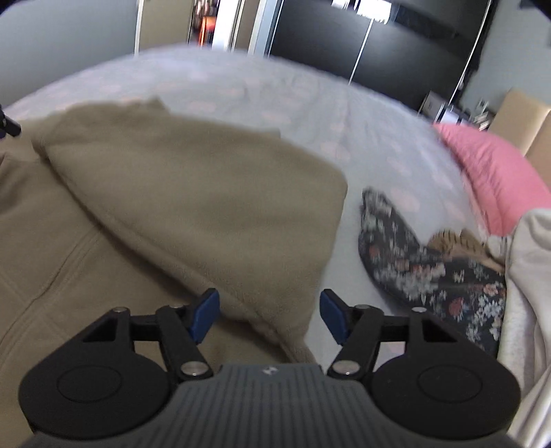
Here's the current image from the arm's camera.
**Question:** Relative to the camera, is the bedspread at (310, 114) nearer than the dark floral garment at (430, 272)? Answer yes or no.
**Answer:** no

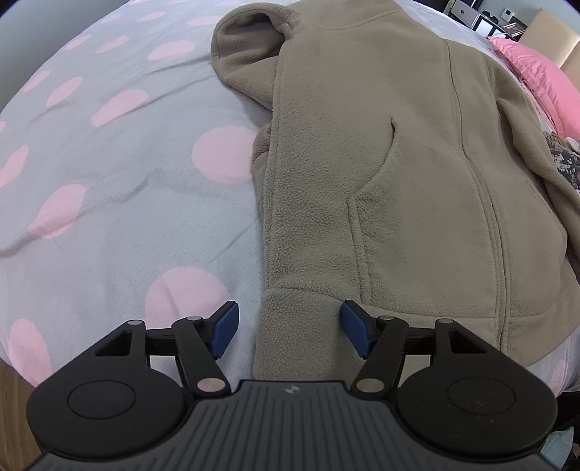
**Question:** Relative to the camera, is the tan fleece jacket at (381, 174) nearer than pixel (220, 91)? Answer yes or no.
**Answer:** yes

